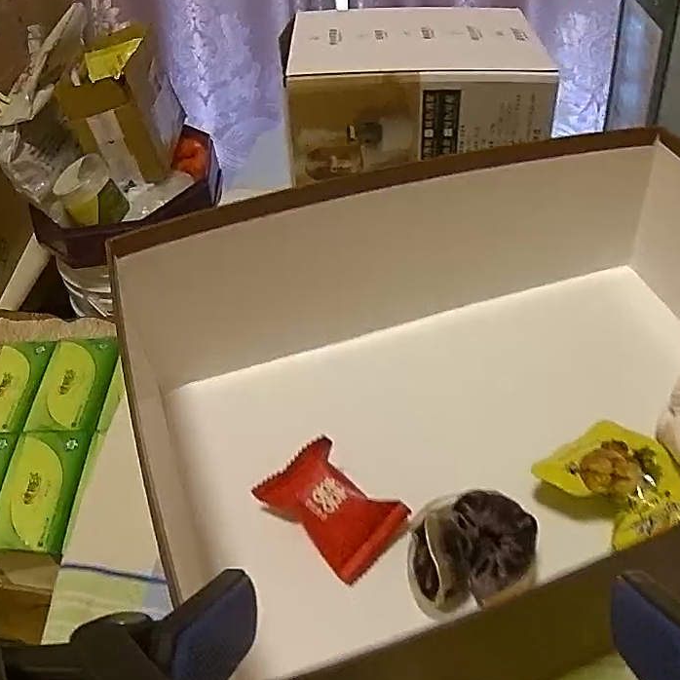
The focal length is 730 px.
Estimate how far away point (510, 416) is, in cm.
42.1
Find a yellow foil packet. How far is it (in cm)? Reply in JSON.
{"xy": [619, 467], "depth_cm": 37.2}
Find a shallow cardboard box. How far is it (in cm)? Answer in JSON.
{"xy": [451, 317], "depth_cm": 47.1}
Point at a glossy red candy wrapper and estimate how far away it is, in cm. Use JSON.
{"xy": [348, 528], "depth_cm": 34.7}
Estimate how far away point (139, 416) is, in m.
0.279
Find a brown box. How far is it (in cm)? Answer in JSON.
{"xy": [126, 119], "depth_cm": 87.8}
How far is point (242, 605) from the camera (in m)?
0.131
